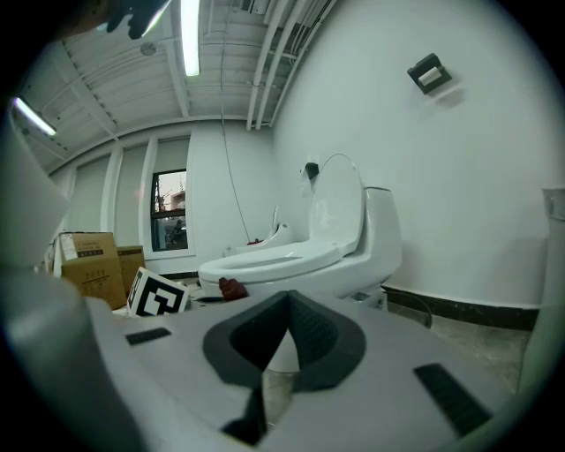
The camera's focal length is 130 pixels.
Is the camera closer to the point at (358, 161) than to the cloth located at (232, 289)? Answer yes or no.
no
How much distance separates the camera from the point at (169, 231)?
183.1 cm
Pick the farther one: the point at (245, 259) or the point at (274, 145).
the point at (274, 145)
Distance of the point at (169, 231) relative to the cloth located at (232, 289)?
245.5 cm
What distance is the point at (327, 153) from the camera at?
104.0 cm
